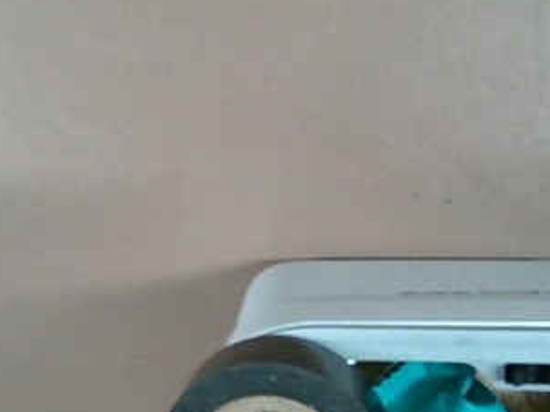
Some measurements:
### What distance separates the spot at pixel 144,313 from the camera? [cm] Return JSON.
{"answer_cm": 27.7}

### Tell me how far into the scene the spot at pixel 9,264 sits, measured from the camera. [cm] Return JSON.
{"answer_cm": 27.7}

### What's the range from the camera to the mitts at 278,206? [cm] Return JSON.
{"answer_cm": null}

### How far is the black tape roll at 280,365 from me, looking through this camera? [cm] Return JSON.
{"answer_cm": 14.1}

